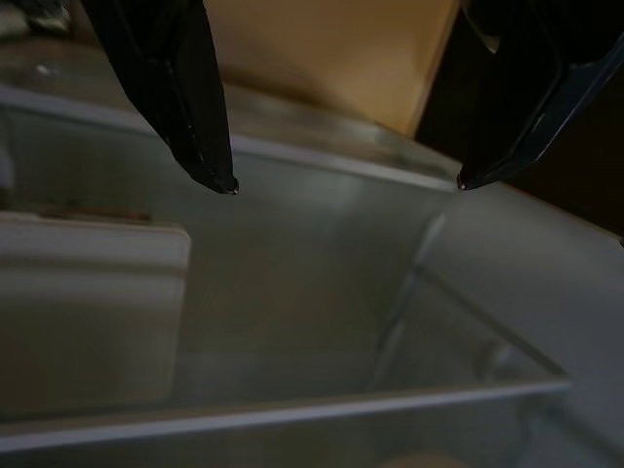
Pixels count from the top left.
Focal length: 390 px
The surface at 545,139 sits 8.0 centimetres from the camera.
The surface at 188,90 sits 7.6 centimetres from the camera.
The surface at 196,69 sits 7.9 centimetres from the camera.
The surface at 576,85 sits 6.9 centimetres from the camera.
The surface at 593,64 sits 6.5 centimetres from the camera.
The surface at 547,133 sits 7.8 centimetres from the camera.
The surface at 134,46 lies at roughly 6.6 centimetres from the camera.
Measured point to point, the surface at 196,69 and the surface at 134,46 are 1.4 centimetres apart.
